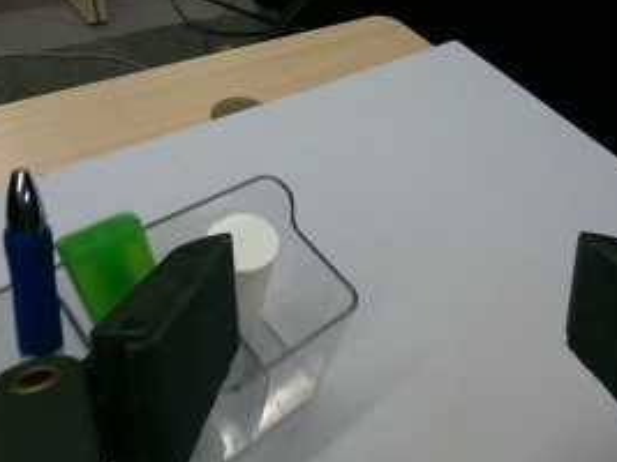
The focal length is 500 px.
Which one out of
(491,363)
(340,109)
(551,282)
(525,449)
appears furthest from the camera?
(340,109)

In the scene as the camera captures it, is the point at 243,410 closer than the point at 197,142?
Yes

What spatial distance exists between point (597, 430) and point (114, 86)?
40.6cm

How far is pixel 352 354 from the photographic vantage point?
0.872ft

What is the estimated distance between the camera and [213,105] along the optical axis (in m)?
0.413

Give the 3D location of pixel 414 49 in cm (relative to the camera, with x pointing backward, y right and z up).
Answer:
(-51.7, 11.2, 19.1)

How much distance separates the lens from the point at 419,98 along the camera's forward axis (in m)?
0.425

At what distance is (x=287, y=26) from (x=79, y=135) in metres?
1.111

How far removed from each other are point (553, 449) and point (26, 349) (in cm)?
23.9

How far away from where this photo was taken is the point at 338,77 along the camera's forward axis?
0.464 meters

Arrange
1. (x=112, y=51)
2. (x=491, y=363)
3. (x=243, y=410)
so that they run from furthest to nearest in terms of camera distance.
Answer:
(x=112, y=51) → (x=491, y=363) → (x=243, y=410)

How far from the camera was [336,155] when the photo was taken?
36.3 cm

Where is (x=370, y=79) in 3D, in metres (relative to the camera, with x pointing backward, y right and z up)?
(-0.433, 0.055, 0.132)

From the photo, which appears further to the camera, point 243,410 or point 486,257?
point 486,257

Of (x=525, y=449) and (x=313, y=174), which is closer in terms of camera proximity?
(x=525, y=449)

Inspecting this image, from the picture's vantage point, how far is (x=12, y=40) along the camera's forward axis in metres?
1.456

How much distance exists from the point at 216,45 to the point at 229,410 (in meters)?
1.581

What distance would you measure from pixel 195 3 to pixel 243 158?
1.574m

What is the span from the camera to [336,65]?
474 mm

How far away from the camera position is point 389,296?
0.292 meters

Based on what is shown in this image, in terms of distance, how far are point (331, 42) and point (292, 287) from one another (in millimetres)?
355

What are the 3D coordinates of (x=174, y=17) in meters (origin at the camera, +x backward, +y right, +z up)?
(-1.661, -0.425, 0.687)

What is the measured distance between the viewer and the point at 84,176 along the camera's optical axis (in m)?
0.318
